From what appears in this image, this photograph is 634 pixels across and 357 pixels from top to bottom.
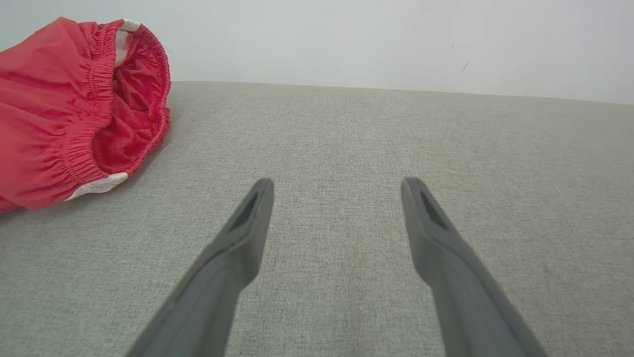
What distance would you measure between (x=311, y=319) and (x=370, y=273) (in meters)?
0.05

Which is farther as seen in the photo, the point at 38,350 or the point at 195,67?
the point at 195,67

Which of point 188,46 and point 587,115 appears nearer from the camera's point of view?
point 587,115

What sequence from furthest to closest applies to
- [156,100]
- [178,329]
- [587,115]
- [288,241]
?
[587,115]
[156,100]
[288,241]
[178,329]

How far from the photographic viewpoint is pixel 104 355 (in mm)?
172

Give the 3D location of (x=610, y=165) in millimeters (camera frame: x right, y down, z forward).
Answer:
(290, -13, 291)

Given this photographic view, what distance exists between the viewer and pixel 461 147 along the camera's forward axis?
30.8 centimetres

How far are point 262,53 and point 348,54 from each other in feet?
0.56

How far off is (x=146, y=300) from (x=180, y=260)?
3.0cm

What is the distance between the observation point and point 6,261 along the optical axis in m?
0.21

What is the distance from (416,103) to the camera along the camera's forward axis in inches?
16.00

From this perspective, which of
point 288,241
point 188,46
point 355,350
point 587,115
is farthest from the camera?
point 188,46

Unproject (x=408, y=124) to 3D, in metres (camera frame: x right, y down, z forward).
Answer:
(0.102, -0.060, 0.351)

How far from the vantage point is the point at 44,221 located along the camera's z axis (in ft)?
0.79

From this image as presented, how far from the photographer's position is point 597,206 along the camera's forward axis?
245 mm

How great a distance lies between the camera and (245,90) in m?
0.44

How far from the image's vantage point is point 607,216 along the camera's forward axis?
236 millimetres

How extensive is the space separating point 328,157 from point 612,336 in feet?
0.77

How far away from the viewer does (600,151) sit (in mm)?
312

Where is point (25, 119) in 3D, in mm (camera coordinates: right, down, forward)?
(-209, -43, 230)

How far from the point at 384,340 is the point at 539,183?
0.20 metres

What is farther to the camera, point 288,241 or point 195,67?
point 195,67

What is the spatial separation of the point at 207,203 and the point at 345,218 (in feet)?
0.35
